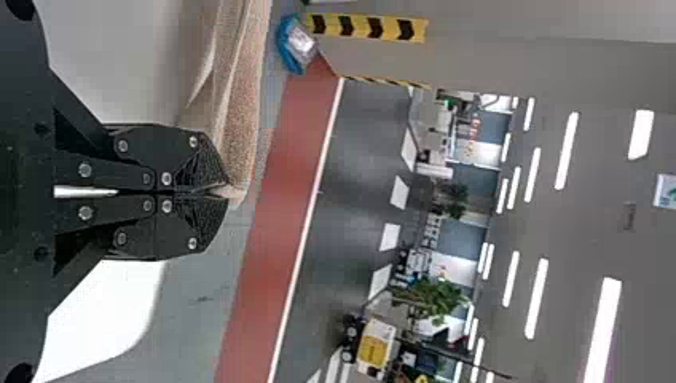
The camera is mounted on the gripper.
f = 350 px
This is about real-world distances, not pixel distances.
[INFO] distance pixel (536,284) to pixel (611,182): 8 feet
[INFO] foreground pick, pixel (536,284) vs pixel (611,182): Pixel (611,182)
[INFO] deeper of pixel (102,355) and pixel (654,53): Pixel (654,53)
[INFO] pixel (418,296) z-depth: 27 feet
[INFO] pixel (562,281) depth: 15 feet
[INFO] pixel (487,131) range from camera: 45 feet
